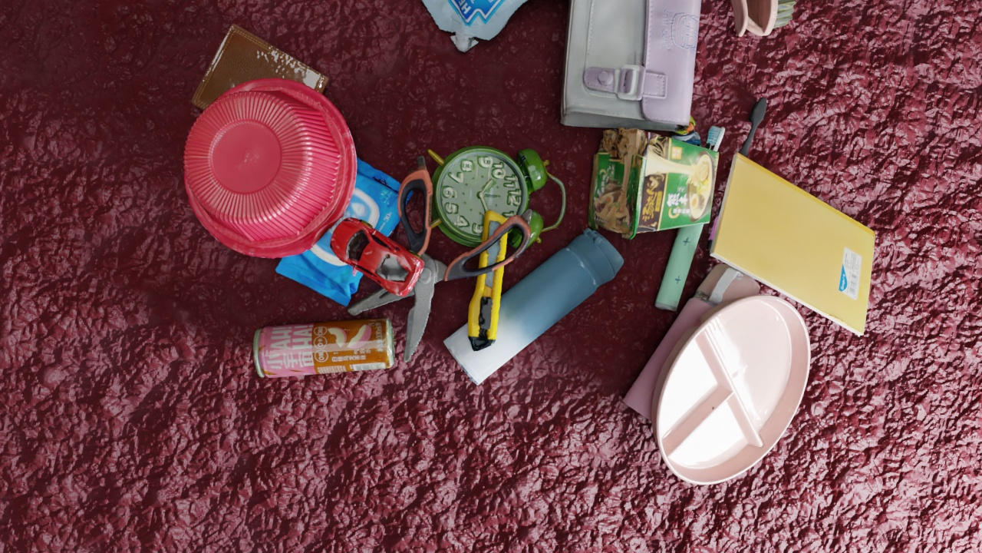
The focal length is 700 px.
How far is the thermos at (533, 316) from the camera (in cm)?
79.6
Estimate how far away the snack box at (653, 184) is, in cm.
77.8
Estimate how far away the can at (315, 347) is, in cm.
78.2
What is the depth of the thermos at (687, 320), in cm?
80.2
